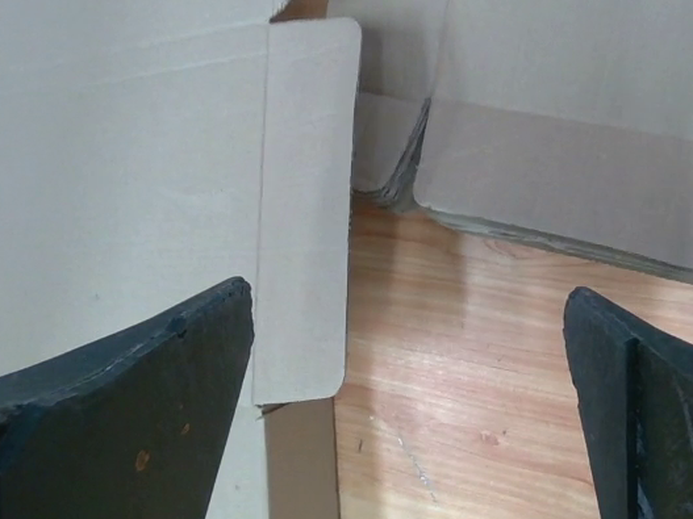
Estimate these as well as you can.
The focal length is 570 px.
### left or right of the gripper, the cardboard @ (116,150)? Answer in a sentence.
To line up with the cardboard @ (116,150), the gripper must shift left.

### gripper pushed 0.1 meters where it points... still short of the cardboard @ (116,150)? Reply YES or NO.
YES

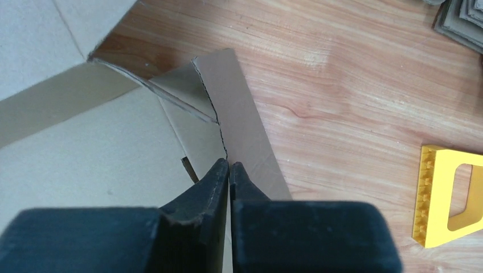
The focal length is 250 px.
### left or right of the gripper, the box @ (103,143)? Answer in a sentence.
To line up with the box, the gripper must shift left.

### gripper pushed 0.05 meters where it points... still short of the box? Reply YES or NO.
NO

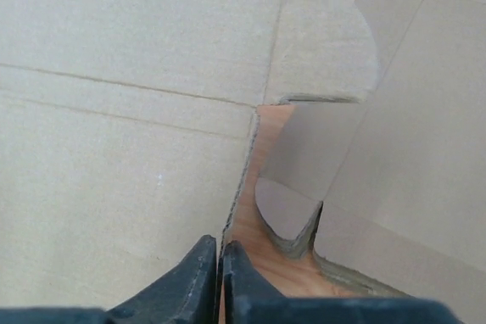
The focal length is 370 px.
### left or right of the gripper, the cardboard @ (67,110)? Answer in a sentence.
To line up with the cardboard @ (67,110), the gripper must shift left.

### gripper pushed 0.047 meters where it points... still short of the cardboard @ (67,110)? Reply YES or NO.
YES

